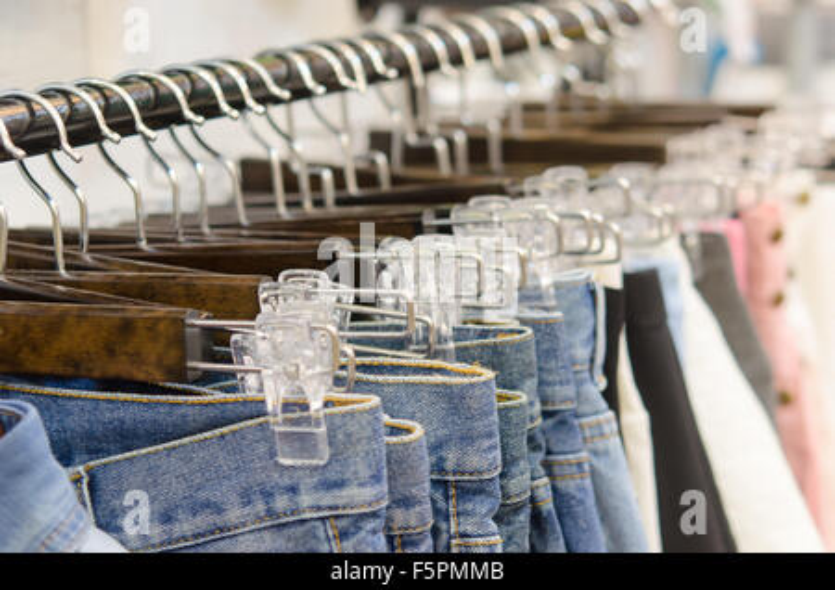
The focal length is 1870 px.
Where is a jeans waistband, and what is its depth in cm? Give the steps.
Position in the image: (238, 481)
Edge pixels: (86, 503), (383, 455)
Span in the image = √((383 − 86)² + (503 − 455)²) = 301 px
Actual span ≈ 12.9 cm
Distance from the camera = focal length × actual span ÷ span in the image = 1870 × 12.9 ÷ 301 = 80.1 cm
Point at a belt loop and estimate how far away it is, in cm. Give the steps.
Position in the image: (84, 490)
Edge pixels: (77, 468), (93, 525)
Span in the image = √((93 − 77)² + (525 − 468)²) = 59 px
Actual span ≈ 2.7 cm
Distance from the camera = focal length × actual span ÷ span in the image = 1870 × 2.7 ÷ 59 = 85.6 cm
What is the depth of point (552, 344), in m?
0.949
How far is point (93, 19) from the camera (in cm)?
123.8
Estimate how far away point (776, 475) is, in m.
1.113
